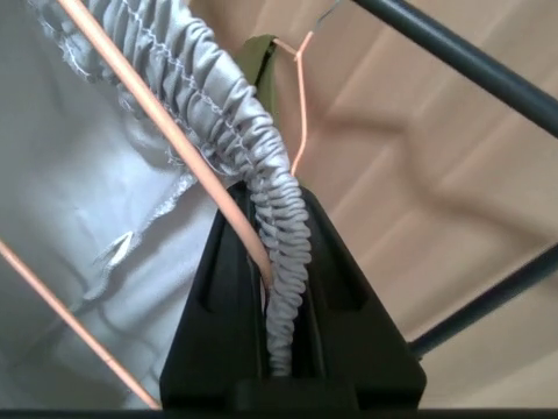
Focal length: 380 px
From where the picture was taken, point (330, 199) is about 59.6 cm away.
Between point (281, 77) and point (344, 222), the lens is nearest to point (281, 77).
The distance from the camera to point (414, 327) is 68.5 cm.
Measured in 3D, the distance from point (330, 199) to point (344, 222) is 4.3 cm.
